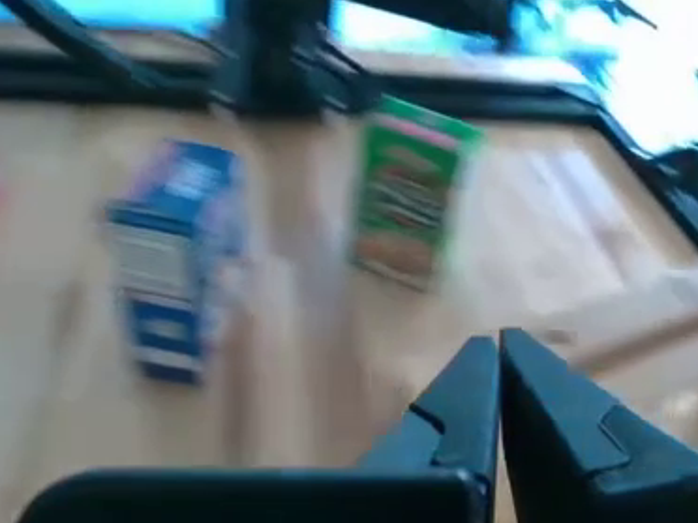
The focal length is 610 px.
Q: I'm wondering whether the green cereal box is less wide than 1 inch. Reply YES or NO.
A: NO
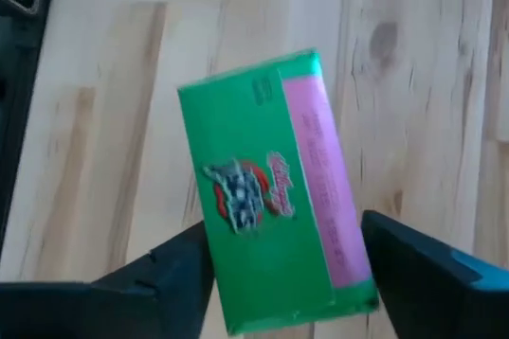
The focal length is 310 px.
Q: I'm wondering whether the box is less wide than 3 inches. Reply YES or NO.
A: YES
